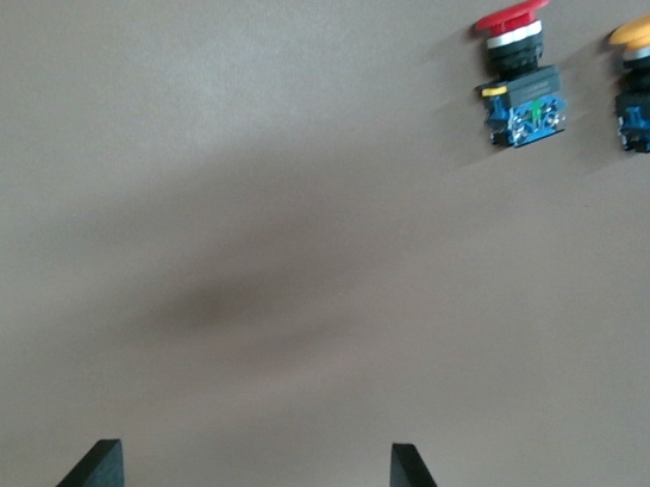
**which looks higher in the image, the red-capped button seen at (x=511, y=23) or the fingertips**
The red-capped button seen at (x=511, y=23)

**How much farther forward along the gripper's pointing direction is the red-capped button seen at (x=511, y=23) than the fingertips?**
About 124 mm

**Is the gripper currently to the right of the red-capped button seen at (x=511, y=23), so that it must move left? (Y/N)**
N

